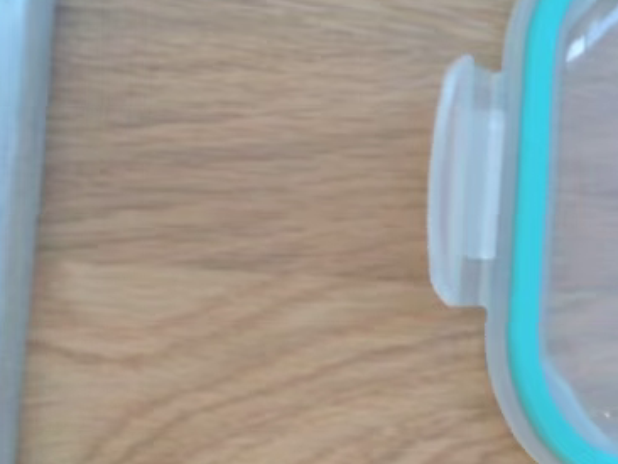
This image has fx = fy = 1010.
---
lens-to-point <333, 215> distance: 20.6 cm
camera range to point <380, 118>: 20.9 cm
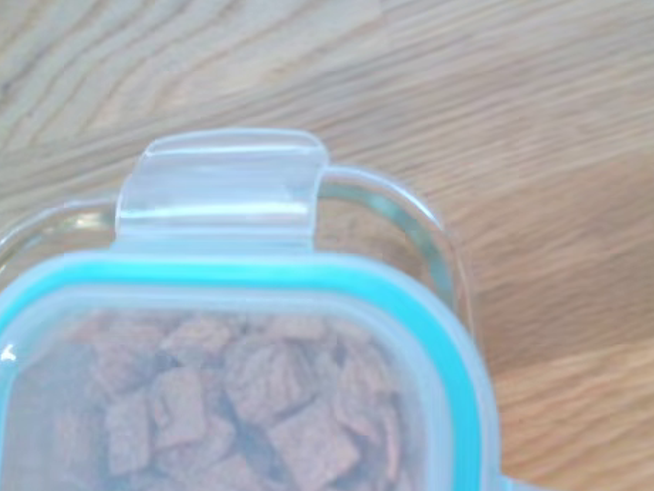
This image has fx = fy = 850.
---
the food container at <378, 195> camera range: 25.8 cm
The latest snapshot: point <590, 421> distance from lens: 24.3 cm
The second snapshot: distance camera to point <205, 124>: 26.9 cm
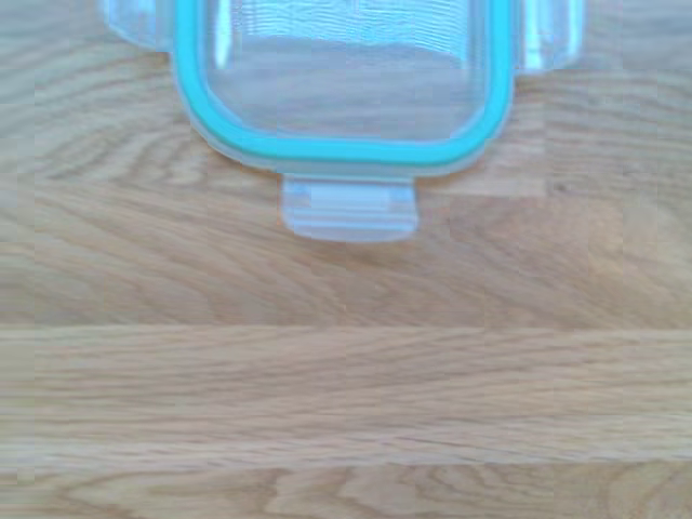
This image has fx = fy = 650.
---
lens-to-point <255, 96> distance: 24.7 cm
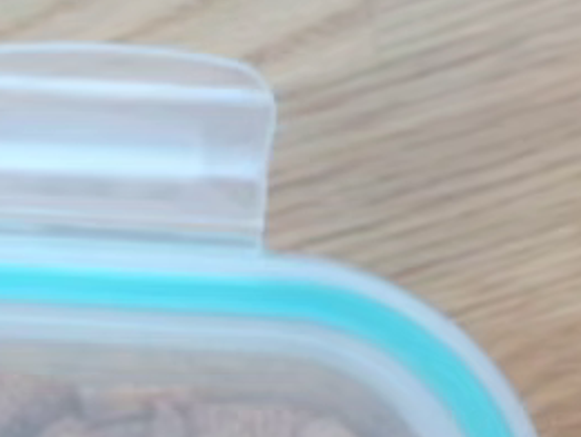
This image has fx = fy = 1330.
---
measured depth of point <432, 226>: 23.2 cm
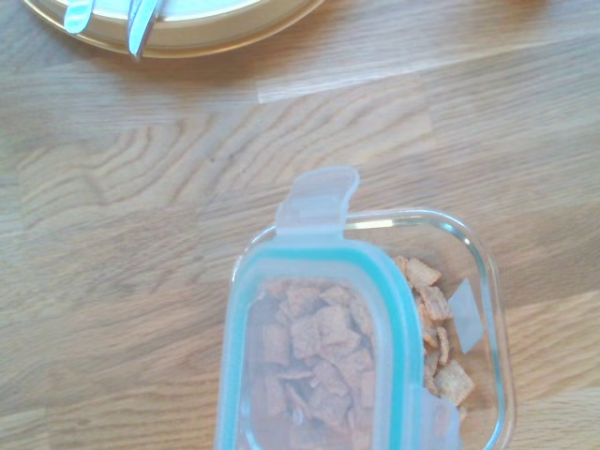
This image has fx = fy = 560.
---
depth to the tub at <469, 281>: 32.5 cm
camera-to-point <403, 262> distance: 32.2 cm
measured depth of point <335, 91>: 34.7 cm
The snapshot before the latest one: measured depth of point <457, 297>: 23.0 cm
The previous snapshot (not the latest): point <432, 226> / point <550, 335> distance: 2.8 cm
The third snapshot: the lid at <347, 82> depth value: 25.1 cm
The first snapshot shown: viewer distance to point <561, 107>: 22.1 cm
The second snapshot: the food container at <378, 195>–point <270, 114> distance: 4.3 cm
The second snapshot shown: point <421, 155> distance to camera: 25.9 cm
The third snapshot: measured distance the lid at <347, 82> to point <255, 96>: 3.6 cm
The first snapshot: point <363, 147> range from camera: 20.8 cm
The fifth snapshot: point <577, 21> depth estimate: 35.4 cm
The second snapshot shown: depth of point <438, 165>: 25.8 cm
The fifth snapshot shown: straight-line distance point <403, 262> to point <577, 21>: 19.0 cm
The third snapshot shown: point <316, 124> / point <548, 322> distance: 12.0 cm
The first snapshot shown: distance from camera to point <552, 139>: 22.0 cm
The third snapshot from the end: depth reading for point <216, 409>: 24.0 cm
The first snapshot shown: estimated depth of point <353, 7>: 20.8 cm
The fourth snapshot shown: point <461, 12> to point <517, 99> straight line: 1.8 cm
